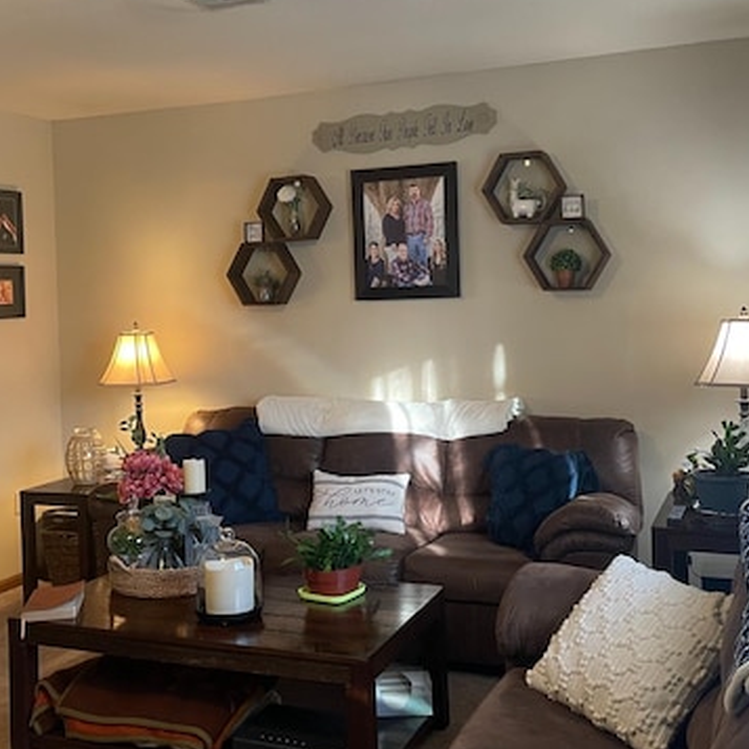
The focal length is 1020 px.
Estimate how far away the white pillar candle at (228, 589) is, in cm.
293.9
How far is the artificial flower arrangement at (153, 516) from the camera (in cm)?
328.1
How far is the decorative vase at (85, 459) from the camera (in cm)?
490.6
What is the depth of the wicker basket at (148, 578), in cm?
322.5
